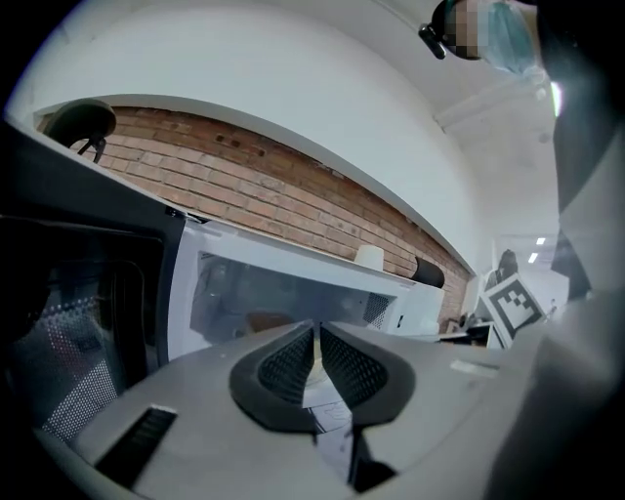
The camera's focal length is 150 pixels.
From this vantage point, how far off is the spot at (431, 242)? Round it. 107 cm
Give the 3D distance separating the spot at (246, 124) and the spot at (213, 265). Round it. 56 cm
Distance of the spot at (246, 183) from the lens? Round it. 54 cm
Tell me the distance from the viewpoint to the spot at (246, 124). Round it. 45 cm
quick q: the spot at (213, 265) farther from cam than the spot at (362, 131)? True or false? false
